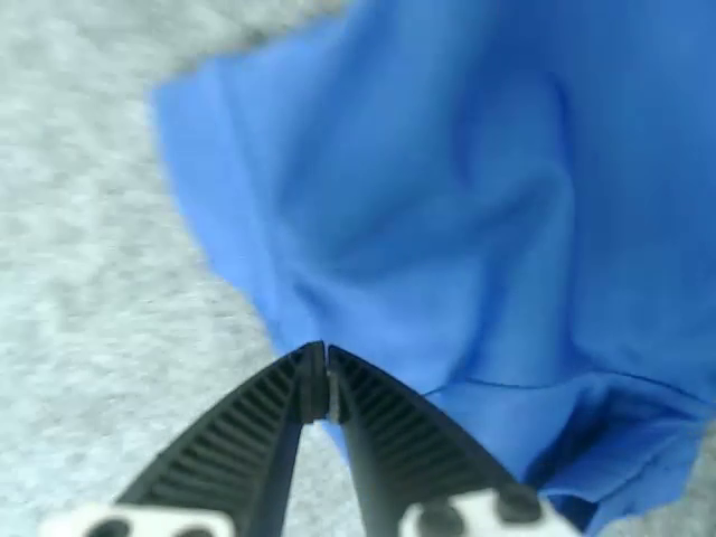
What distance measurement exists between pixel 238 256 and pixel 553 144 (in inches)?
4.02

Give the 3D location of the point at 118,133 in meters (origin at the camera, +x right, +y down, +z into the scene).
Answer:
(-0.079, -0.045, 0.170)

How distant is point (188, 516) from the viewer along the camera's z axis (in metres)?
0.08

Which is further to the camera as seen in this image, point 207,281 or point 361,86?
point 207,281

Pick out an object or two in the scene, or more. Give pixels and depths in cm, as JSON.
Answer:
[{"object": "blue cloth", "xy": [470, 224], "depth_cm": 15.5}]

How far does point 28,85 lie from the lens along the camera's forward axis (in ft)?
0.56

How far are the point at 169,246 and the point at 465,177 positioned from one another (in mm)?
102

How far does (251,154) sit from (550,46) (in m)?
0.09

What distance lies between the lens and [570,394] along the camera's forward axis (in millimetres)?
156

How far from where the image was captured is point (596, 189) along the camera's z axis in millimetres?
151

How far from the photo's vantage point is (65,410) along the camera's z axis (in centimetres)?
19.4

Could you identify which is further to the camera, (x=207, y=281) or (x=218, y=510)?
(x=207, y=281)

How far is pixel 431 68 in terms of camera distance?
0.471 ft

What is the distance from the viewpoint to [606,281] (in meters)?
0.15

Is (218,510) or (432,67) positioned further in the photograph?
(432,67)

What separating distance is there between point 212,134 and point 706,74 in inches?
5.61

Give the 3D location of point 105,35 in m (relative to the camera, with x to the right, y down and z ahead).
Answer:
(-0.081, -0.076, 0.163)

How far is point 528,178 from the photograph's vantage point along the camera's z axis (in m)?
0.15
